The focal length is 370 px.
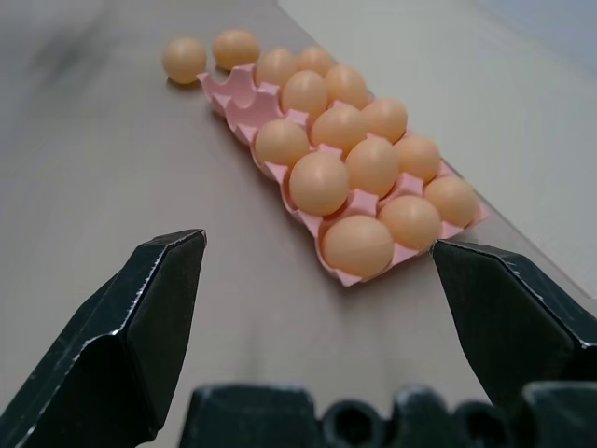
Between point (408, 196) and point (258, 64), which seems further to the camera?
point (258, 64)

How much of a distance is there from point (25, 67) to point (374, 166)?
0.329 m

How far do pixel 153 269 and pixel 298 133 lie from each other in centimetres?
20.9

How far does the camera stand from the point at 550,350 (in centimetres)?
6.1

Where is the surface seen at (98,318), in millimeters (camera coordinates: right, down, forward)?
(-31, 15, 58)

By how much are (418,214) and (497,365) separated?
0.169m

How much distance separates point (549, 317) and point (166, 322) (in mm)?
68

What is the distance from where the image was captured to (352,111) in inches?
11.23

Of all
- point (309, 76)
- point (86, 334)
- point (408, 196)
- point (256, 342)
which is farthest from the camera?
point (309, 76)

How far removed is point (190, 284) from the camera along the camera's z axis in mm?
90

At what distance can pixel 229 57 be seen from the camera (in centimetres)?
36.3

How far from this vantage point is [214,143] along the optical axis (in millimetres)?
315

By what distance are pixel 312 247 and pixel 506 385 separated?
7.59 inches

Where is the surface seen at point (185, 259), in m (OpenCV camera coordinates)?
(-0.025, 0.008, 0.084)

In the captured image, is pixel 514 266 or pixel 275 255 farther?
pixel 275 255

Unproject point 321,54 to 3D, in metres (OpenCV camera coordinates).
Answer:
(0.026, -0.162, 0.354)

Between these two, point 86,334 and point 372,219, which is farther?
point 372,219

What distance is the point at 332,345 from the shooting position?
0.214 metres

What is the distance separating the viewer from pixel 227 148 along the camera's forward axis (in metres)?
0.314

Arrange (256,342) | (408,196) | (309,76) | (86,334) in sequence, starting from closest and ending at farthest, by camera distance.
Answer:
(86,334) → (256,342) → (408,196) → (309,76)

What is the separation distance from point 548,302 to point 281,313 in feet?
0.567

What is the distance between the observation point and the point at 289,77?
33.1cm

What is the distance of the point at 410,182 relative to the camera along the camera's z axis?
272mm
